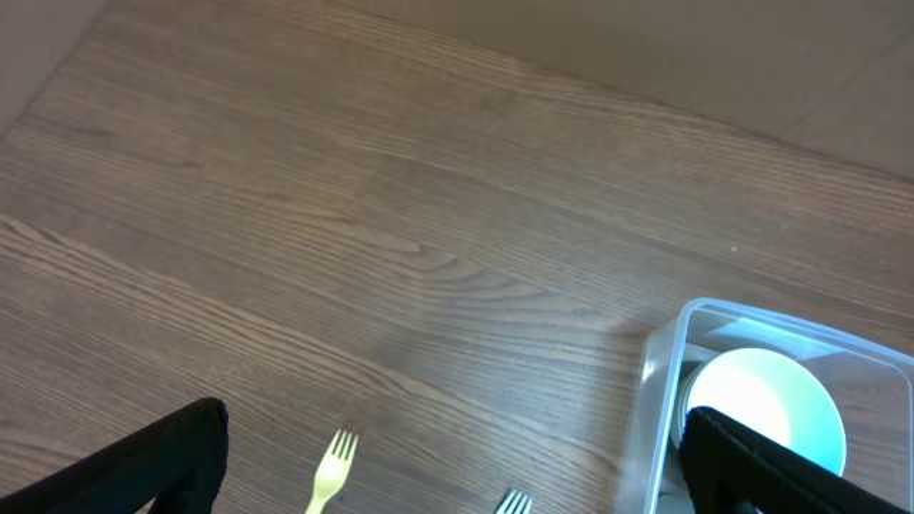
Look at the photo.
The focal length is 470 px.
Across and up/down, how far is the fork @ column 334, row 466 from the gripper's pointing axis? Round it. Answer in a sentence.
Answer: To center the fork @ column 334, row 466 on the tool axis, the gripper moves 11 cm left and 26 cm down.
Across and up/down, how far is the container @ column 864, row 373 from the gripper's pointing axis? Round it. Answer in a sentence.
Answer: The alignment correction needed for the container @ column 864, row 373 in the tool frame is 32 cm right and 17 cm down.
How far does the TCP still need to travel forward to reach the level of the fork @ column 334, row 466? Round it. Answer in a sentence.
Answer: Measured along the approach axis, the fingertips are short of the fork @ column 334, row 466 by 21 cm.
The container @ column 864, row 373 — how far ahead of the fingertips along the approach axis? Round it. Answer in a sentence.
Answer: The along-axis distance from the fingertips to the container @ column 864, row 373 works out to 22 cm.
